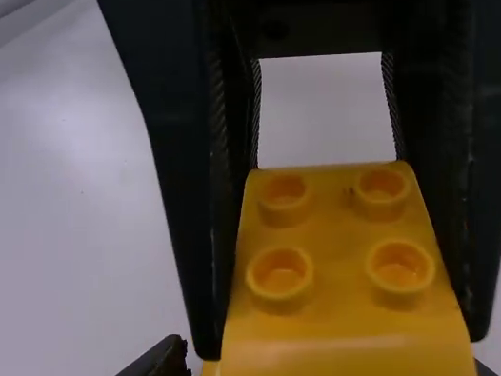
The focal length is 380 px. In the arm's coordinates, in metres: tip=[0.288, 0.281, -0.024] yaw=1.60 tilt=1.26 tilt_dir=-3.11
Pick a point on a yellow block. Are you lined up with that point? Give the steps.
Yellow block: at (341, 290)
Where the gripper would land if lowered straight down: (305, 355)
Gap right in the image ≈ 0.006 m
Gap up in the image ≈ -0.012 m (measured parallel to the ground, though from here the point appears above the landing spot)
Image right, in the arm's axes = (cos(yaw), sin(yaw)) = (cos(1.60), sin(1.60)) = (-0.029, 1.000)
Image up, in the arm's axes = (-sin(yaw), cos(yaw)) = (-1.000, -0.029)
Move = gap right × image right + gap up × image up = 0.006 × (-0.029, 1.000) + (-0.012) × (-1.000, -0.029) = (0.012, 0.006) m
Goal = tip + move = (0.288, 0.281) + (0.012, 0.006) = (0.300, 0.287) m
Length of the move = √(0.012² + 0.006²) = 0.013 m
Lined up (within 0.02 m)? 0.013 < 0.02, so yes
